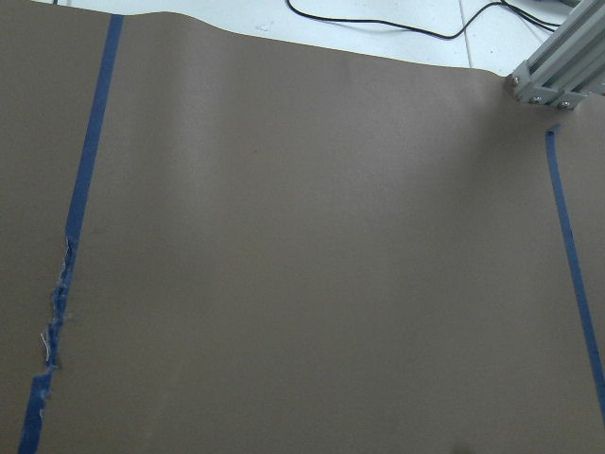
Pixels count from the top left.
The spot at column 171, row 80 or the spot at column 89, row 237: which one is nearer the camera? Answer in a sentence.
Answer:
Depth-wise, of the spot at column 171, row 80 and the spot at column 89, row 237, the nearer is the spot at column 89, row 237.
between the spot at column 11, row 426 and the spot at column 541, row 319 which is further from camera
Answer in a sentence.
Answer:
Looking at the spot at column 11, row 426 and the spot at column 541, row 319, the one further back is the spot at column 541, row 319.
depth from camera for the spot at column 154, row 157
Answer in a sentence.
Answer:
The spot at column 154, row 157 has a depth from the camera of 32.9 cm.
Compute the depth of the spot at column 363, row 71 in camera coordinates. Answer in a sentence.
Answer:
Along the camera's viewing axis, the spot at column 363, row 71 is 40.1 cm out.
